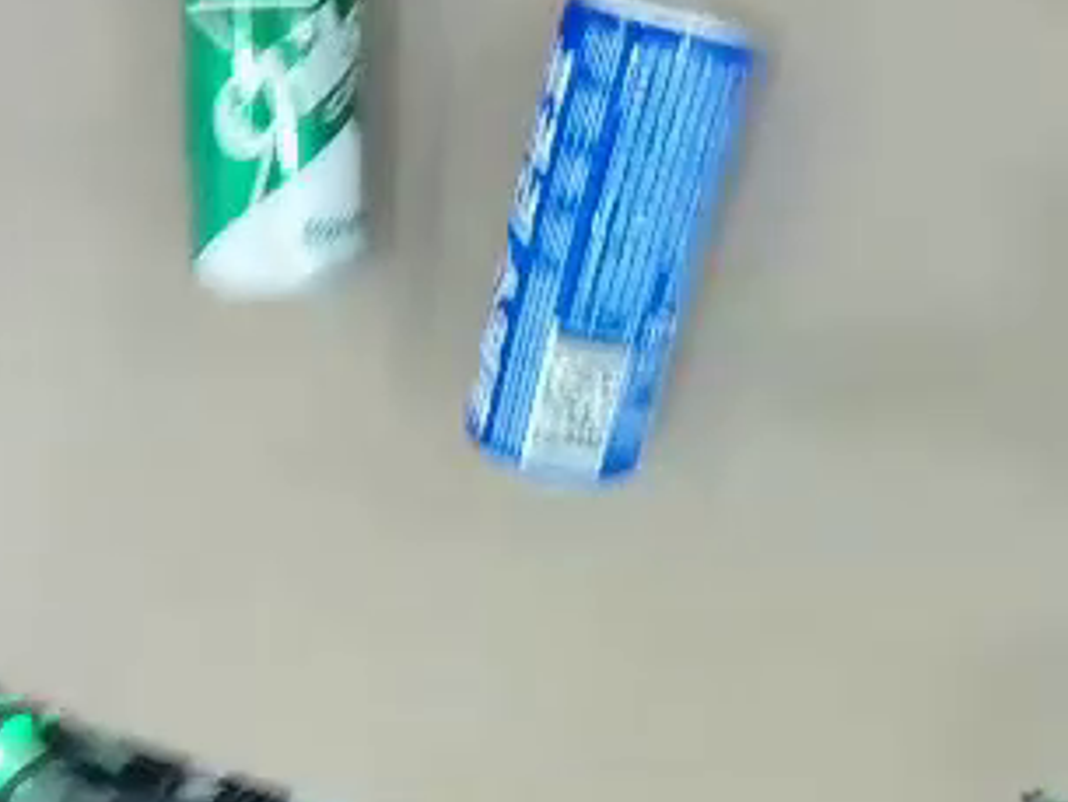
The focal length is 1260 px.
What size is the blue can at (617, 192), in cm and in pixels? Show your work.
Real size ≈ 12.9 cm
Edge pixels: (548, 473), (664, 8)
Size in pixels = √((664 - 548)² + (473 - 8)²) = 479 px
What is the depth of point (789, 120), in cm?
34.3
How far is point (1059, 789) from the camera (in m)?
0.41
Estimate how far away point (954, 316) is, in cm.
35.6
